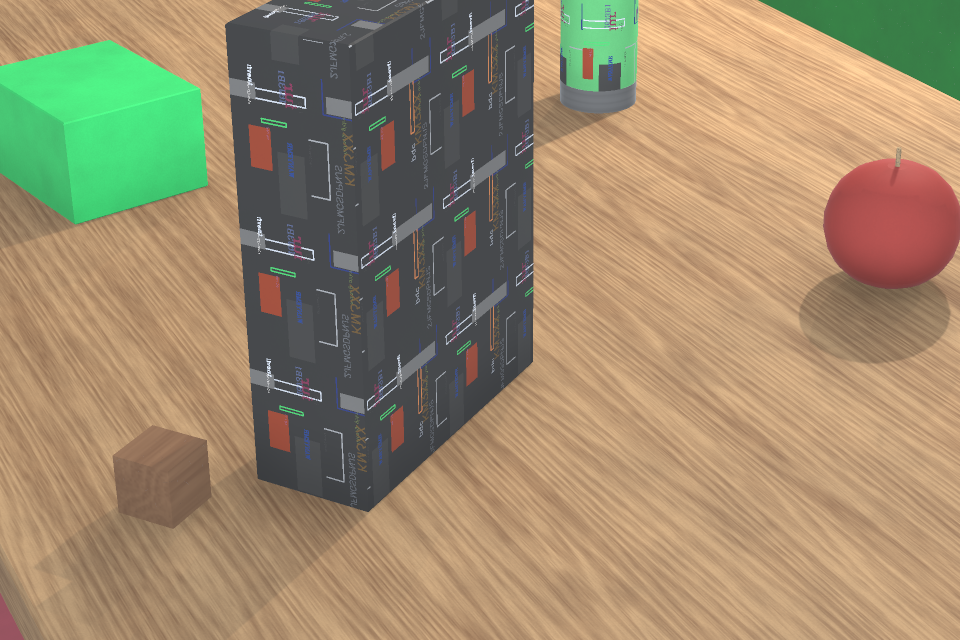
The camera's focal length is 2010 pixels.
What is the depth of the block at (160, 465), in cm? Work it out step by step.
Physical size ≈ 4.6 cm
Opposite edges: (157, 426), (166, 526)
Size in pixels = √((166 - 157)² + (526 - 426)²) = 100 px
Distance = focal length · physical size / size in pixels = 2010 · 4.6 / 100 = 92.5 cm
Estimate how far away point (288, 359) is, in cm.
86.3
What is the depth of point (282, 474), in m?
0.894
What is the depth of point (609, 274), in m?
1.085
